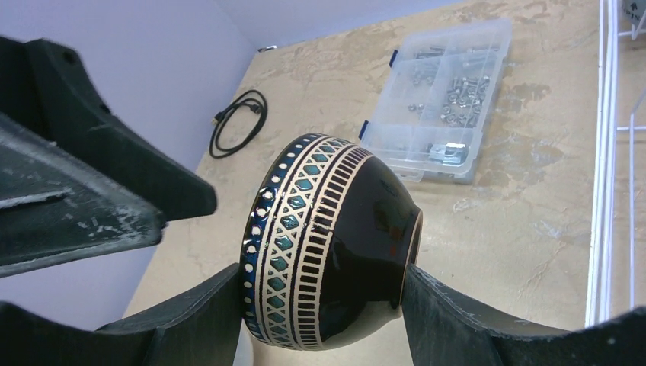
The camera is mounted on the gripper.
**Question:** Give the depth of the surface at (299,329) relative to the camera. Report lengths in inches. Reply in plain English.
**Answer:** It's roughly 5.0 inches from the lens.

**Question:** How far is the surface at (422,89) away from the surface at (153,129), in inches? Reply in plain English.
**Answer:** I'd say 19.9 inches.

**Question:** How far do you reckon the surface at (424,332) is from the surface at (629,84), in inches? Reply in plain English.
**Answer:** Looks like 14.4 inches.

**Question:** What's the depth to the surface at (35,144), in inches? Reply in plain English.
**Answer:** 4.4 inches or so.

**Question:** So how far away from us is the surface at (422,89) in this picture, in inches? Reply in plain English.
**Answer:** About 16.9 inches from the camera.

**Question:** Could you estimate how far the surface at (595,155) is from the camera, in inches? Reply in plain English.
**Answer:** Approximately 12.0 inches.

